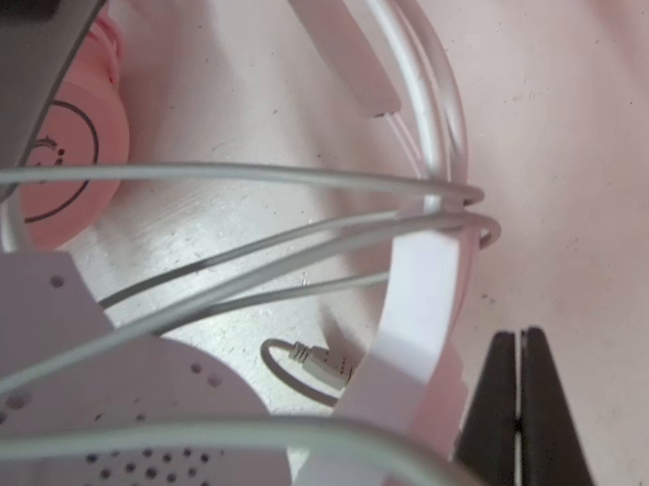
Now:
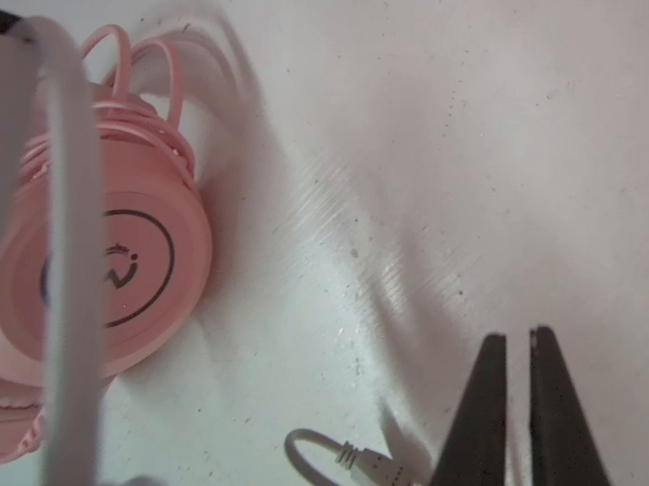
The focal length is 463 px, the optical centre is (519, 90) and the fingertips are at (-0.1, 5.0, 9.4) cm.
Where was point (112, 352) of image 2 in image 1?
[36, 245]
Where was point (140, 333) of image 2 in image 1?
[58, 231]
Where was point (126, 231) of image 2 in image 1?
[58, 124]
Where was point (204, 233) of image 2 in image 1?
[127, 137]
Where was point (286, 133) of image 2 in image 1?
[239, 56]
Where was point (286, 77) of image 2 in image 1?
out of view
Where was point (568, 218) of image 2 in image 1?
[514, 188]
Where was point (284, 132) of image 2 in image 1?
[236, 53]
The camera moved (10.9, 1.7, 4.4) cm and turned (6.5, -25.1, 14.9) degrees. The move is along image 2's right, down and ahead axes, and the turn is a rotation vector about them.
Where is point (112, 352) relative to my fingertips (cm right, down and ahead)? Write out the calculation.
Match in image 1: (36, 245)
Lens distortion: small
With the camera's turn undone = (36, 245) rotated by (-6.5, 25.1, -14.9) degrees = (372, 331)
Shift in x = 372 - 112 = 260 px
Pixels from centre = 372 - 519 = -147 px
Depth = (focal length × move right - pixels from centre × move ahead) / shift = (463 × 10.9 - (-147) × 4.4) / 260 = (5046.7 - (-646.8)) / 260 = 5693.5 / 260 = 21.9 cm
Right of the camera ≈ -19.3 cm
Down from the camera ≈ 11.7 cm
From the fingertips = (right, down, depth) - fingertips = (-19.3, 11.7, 21.9) - (-0.1, 5.0, 9.4) = (-19.2, 6.7, 12.5) cm
Is that point where the fingertips would close? no
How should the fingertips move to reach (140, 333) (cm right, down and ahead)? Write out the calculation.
Match in image 1: (58, 231)
Lens distortion: small
With the camera's turn undone = (58, 231) rotated by (-6.5, 25.1, -14.9) degrees = (383, 318)
Shift in x = 383 - 140 = 243 px
Pixels from centre = 383 - 519 = -136 px
Depth = (focal length × move right - pixels from centre × move ahead) / shift = (463 × 10.9 - (-136) × 4.4) / 243 = (5046.7 - (-598.4)) / 243 = 5645.1 / 243 = 23.2 cm
Right of the camera ≈ -19.0 cm
Down from the camera ≈ 11.5 cm
From the fingertips = (right, down, depth) - fingertips = (-19.0, 11.5, 23.2) - (-0.1, 5.0, 9.4) = (-18.9, 6.5, 13.8) cm
Is that point where the fingertips would close? no
